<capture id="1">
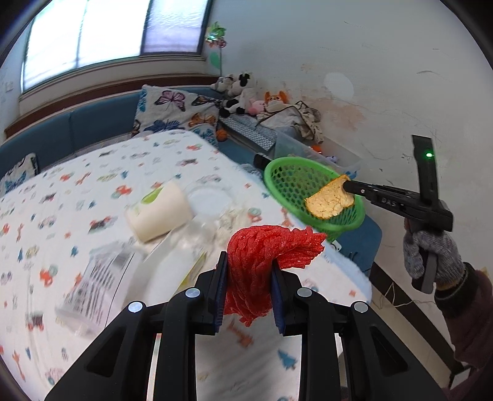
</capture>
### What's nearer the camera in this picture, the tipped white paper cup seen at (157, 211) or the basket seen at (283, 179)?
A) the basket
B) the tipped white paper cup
B

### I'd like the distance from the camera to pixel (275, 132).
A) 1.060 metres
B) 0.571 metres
A

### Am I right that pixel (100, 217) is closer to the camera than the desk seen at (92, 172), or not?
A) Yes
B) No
A

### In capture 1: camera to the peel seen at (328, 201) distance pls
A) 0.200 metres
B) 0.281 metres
B

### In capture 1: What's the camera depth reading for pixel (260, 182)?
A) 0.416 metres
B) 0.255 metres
A

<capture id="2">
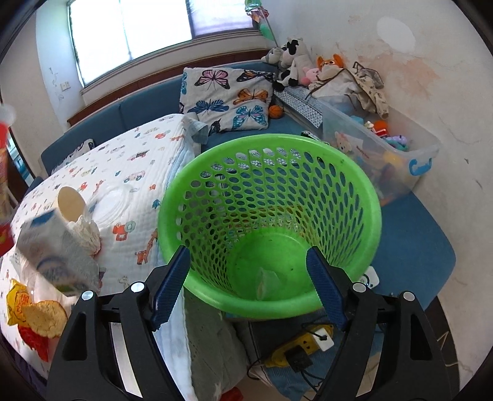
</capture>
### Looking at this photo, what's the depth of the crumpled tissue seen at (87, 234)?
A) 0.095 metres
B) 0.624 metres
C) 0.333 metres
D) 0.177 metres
D

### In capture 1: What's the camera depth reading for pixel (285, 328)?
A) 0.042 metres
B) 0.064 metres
B

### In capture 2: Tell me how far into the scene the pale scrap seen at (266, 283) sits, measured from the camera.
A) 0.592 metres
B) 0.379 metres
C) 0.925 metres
B

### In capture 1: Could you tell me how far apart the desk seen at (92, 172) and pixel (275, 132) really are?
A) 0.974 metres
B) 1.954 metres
A

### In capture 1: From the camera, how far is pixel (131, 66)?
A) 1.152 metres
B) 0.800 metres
A

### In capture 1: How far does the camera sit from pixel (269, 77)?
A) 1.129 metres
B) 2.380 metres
A

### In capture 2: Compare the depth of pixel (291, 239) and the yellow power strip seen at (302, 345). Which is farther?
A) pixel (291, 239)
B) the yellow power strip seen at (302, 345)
A

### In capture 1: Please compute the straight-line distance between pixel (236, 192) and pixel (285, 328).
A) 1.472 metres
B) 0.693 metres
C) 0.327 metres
C

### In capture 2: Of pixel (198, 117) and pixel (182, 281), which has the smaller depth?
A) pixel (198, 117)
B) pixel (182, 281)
B

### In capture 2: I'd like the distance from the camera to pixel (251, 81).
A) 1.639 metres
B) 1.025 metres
B

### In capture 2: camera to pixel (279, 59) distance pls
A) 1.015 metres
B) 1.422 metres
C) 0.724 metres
A

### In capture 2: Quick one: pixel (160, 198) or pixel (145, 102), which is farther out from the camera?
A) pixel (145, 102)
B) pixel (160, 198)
A

